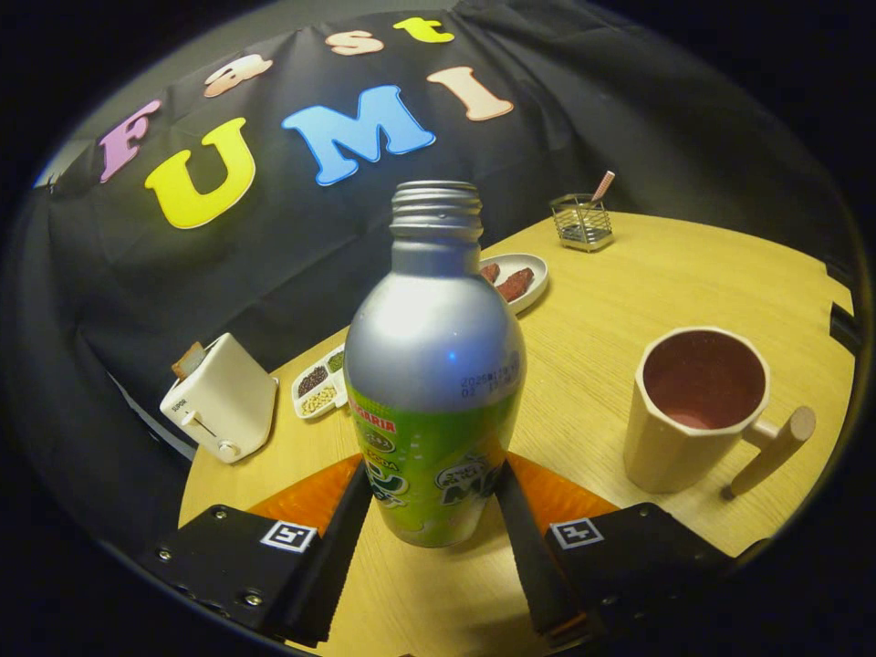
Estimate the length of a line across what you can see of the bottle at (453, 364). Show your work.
Actual size ≈ 5.5 cm
Opposite edges: (346, 359), (525, 368)
Size in pixels = √((525 - 346)² + (368 - 359)²) = 179 px
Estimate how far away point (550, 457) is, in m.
0.21
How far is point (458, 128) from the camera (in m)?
0.61
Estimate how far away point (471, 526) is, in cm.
12.7
